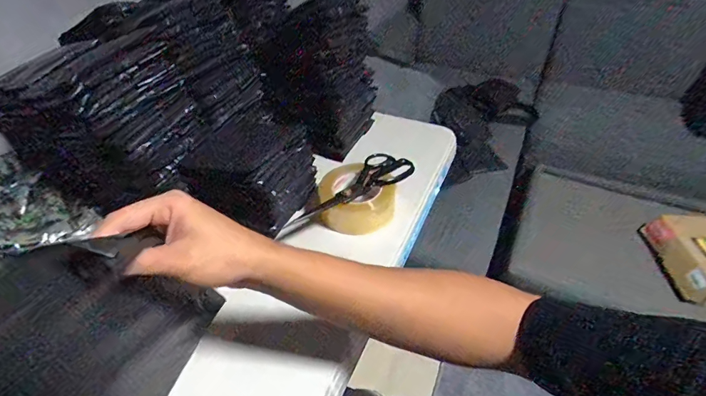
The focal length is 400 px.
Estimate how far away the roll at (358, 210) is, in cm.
63.3
